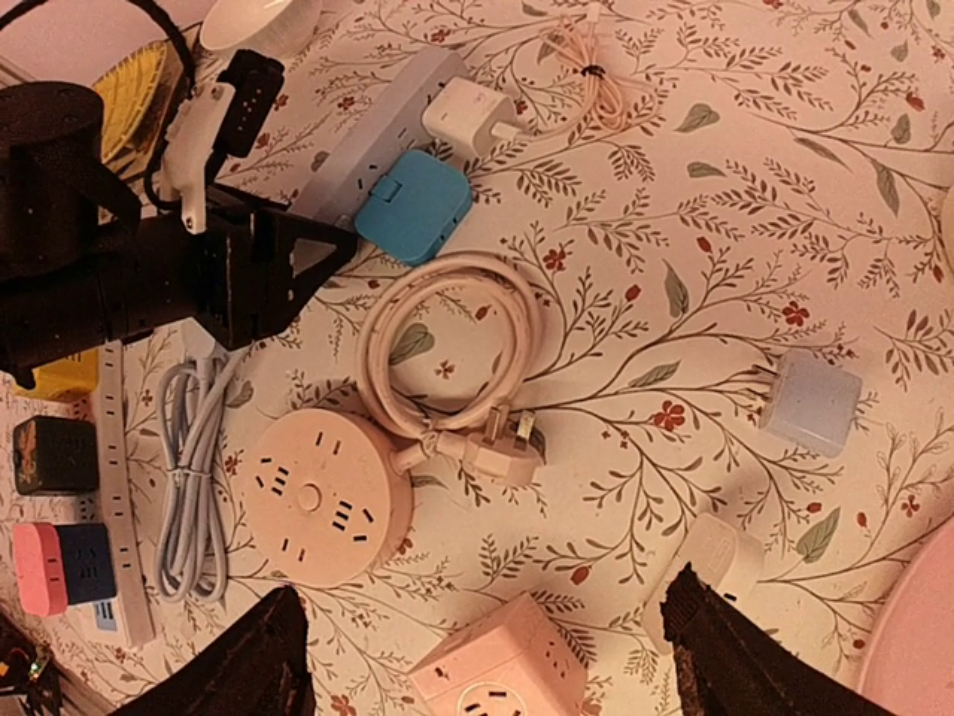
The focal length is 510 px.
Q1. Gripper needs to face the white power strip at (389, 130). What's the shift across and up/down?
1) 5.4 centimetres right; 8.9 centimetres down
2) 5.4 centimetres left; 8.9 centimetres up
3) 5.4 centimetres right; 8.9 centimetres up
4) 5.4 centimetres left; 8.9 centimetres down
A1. 2

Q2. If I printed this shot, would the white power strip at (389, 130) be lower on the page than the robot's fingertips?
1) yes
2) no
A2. 2

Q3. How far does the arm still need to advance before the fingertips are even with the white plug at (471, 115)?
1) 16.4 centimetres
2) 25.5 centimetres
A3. 2

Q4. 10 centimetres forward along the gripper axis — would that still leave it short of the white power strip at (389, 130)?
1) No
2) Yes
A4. 2

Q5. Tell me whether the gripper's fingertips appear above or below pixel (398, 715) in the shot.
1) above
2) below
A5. 1

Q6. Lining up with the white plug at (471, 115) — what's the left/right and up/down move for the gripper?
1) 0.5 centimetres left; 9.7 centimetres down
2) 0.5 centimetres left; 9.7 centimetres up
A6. 2

